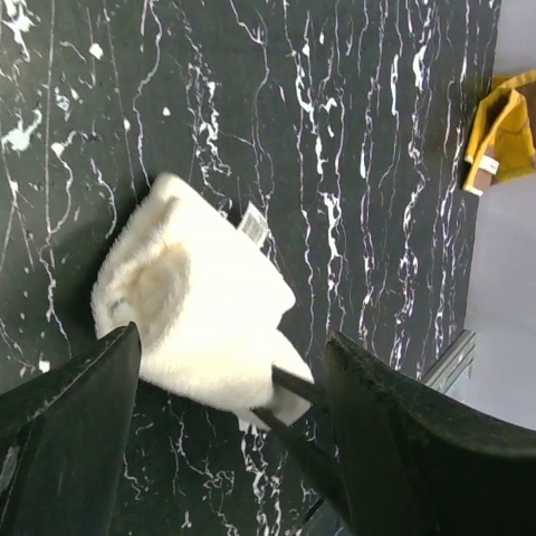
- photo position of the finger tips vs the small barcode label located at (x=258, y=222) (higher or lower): lower
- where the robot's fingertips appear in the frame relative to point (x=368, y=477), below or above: above
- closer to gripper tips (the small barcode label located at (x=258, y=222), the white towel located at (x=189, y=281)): the white towel
